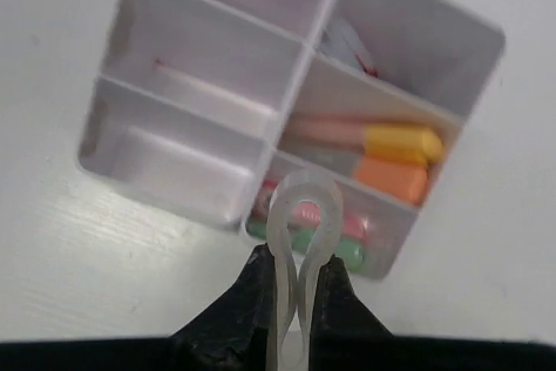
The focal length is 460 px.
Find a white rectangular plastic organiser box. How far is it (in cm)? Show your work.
Pixel: (225, 7)
Opposite edges: (111, 28), (454, 139)
Size in pixels = sqrt((454 - 111)^2 + (139 - 28)^2) = 361 px
Real size ≈ 19.0 cm
Depth = focal length * real size / size in pixels = 460 * 19.0 / 361 = 24.2 cm
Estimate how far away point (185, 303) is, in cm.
31.6
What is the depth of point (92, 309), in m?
0.30
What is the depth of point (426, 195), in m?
0.27
